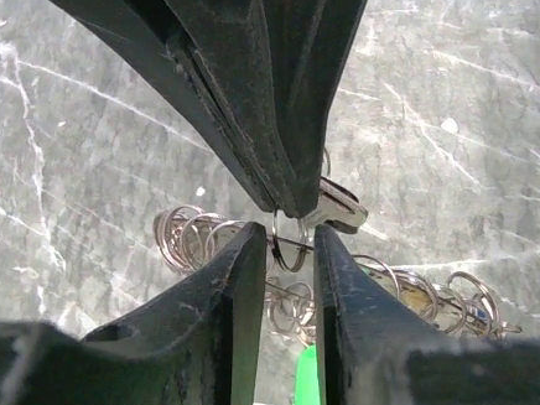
<question>How far away does pixel x=224, y=320 sit from the point where this was shot? Tell me briefly.</question>
<answer>Depth: 3 inches.</answer>
<question>What depth does the camera see pixel x=508, y=65 at? Answer in a sentence.</question>
<answer>I'd say 13 inches.</answer>
<question>Estimate the distance from the camera to pixel x=164, y=256. Answer in a sentence.</question>
<answer>It's about 13 inches away.</answer>
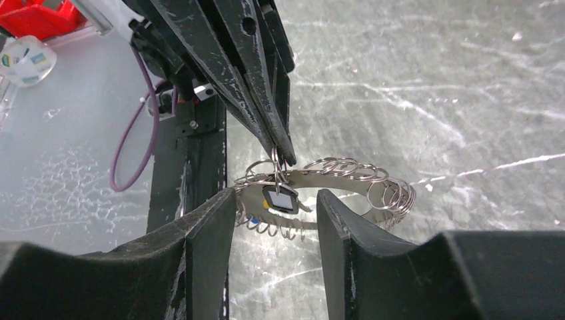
<question>How far away does pixel x=480, y=57 sit from the point where this was shot? Tell me briefly.</question>
<answer>Depth: 16 inches.</answer>
<question>What depth does the camera see pixel x=339, y=41 at? Answer in a sentence.</question>
<answer>I'd say 19 inches.</answer>
<question>Estimate the distance from the camera to pixel x=18, y=131. Answer in a sentence.</question>
<answer>It's about 23 inches away.</answer>
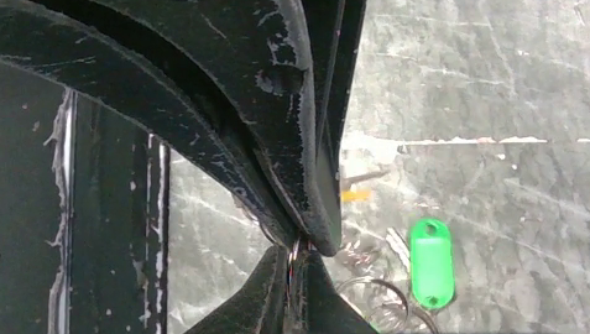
<question>How far away does pixel x=9, y=302 sit from the point where this was shot? Tell me briefly.</question>
<answer>Depth: 13 inches.</answer>
<question>What depth does the camera see pixel x=369, y=198 at? Answer in a sentence.</question>
<answer>I'd say 12 inches.</answer>
<question>Estimate the distance from the camera to pixel x=176, y=118. Answer in a sentence.</question>
<answer>It's about 4 inches away.</answer>
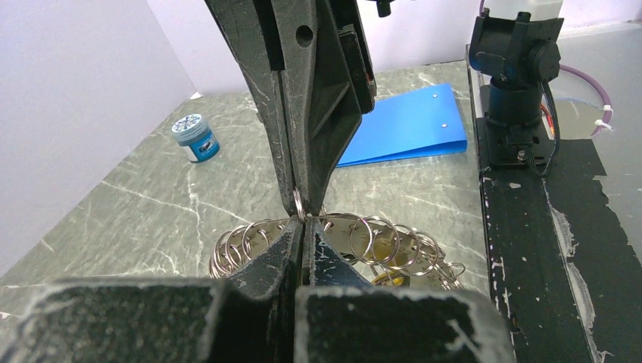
<question>How far away does pixel x=166, y=64 sit from the point where this was shot? Tell me briefly.</question>
<answer>Depth: 33 inches.</answer>
<question>What depth does the camera see pixel x=509, y=39 at? Answer in a sentence.</question>
<answer>I'd say 14 inches.</answer>
<question>Estimate the distance from the camera to pixel x=434, y=109. Answer in a sentence.</question>
<answer>It's about 20 inches away.</answer>
